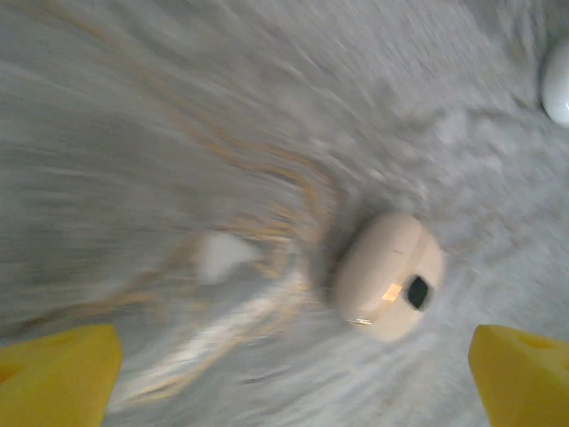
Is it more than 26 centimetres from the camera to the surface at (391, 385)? No.
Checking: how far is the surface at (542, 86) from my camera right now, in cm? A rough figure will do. Looks like 21 centimetres.
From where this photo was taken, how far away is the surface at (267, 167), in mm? Roughly 132 millimetres from the viewpoint.
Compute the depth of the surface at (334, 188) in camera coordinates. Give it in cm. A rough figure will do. 15 centimetres or so.
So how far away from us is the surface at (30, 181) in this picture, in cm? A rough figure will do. About 10 centimetres.
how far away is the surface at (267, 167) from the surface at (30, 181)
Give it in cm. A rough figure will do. Approximately 7 centimetres.
